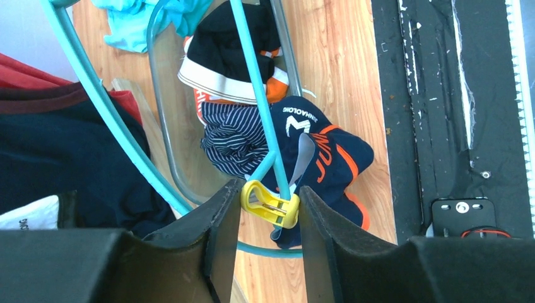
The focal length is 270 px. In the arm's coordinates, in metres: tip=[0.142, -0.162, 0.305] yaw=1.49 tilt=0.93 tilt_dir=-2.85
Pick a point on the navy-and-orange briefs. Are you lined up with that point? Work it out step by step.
Navy-and-orange briefs: at (329, 152)
Where the gripper would land if lowered straight down: (271, 188)
Gap right in the image: about 0.007 m
Gap up in the image: about 0.019 m
Image right, in the arm's axes = (cos(yaw), sin(yaw)) = (cos(1.49), sin(1.49)) = (0.081, 0.997)
Image up, in the arm's axes = (-sin(yaw), cos(yaw)) = (-0.997, 0.081)
Move = gap right * image right + gap up * image up = 0.007 * (0.081, 0.997) + 0.019 * (-0.997, 0.081) = (-0.018, 0.009) m
Target = tip + move = (0.142, -0.162) + (-0.018, 0.009) = (0.124, -0.153) m
Length of the move = sqrt((-0.018)^2 + 0.009^2) = 0.02012 m
Lined up (within 0.02 m)? 0.02012 >= 0.02, so no
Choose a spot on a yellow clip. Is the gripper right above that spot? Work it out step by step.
Yellow clip: at (267, 203)
Where the gripper would land if lowered straight down: (271, 188)
Gap right in the image: about 0.001 m
Gap up in the image: about -0.007 m
Image right, in the arm's axes = (cos(yaw), sin(yaw)) = (cos(1.49), sin(1.49)) = (0.081, 0.997)
Image up, in the arm's axes = (-sin(yaw), cos(yaw)) = (-0.997, 0.081)
Move = gap right * image right + gap up * image up = 0.001 * (0.081, 0.997) + (-0.007) * (-0.997, 0.081) = (0.007, 0.000) m
Target = tip + move = (0.142, -0.162) + (0.007, 0.000) = (0.149, -0.162) m
Length of the move = sqrt(0.007^2 + 0.000^2) = 0.007 m
Lined up (within 0.02 m)? 0.007 < 0.02, so yes
